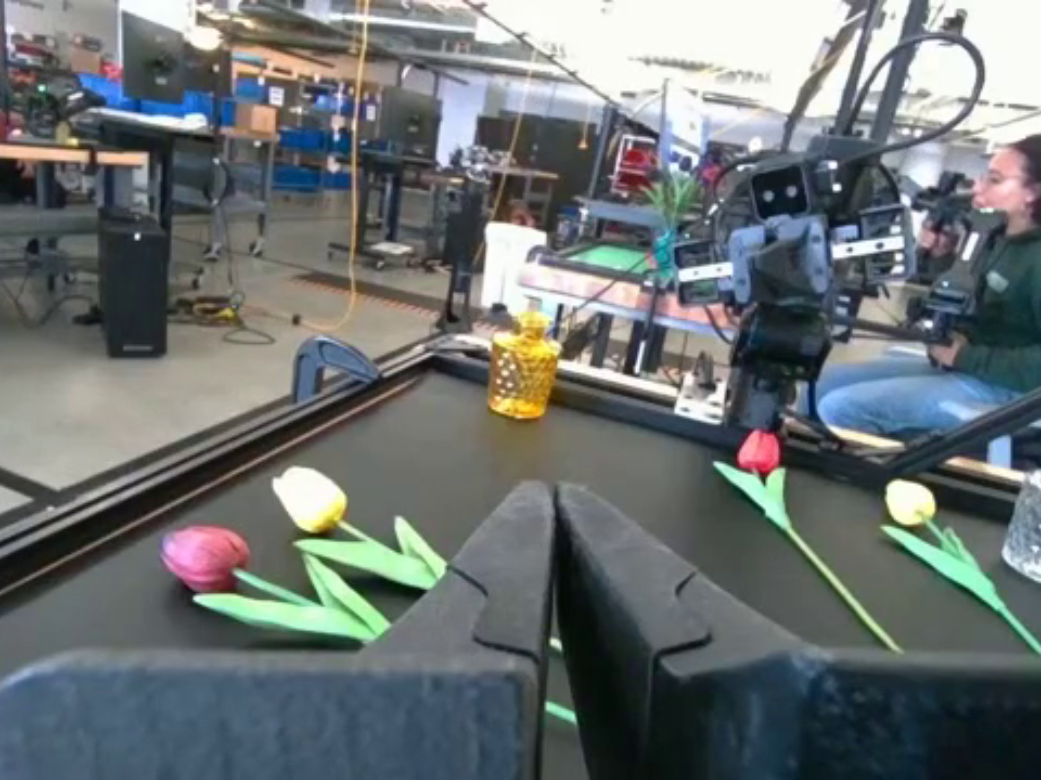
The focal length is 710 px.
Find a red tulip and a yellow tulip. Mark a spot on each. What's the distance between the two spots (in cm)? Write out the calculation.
Red tulip: pixel (207, 551), depth ≈ 36.4 cm
Yellow tulip: pixel (311, 497), depth ≈ 43.9 cm
Gap across the image ≈ 3.9 cm
Depth gap = 43.9 - 36.4 = 7.5 cm
Straight-line distance = sqrt(gap across the image^2 + depth gap^2) = sqrt(3.9^2 + 7.5^2) = 8.5 cm
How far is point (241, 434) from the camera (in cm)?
53.6
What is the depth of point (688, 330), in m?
1.75
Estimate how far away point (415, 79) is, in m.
4.91
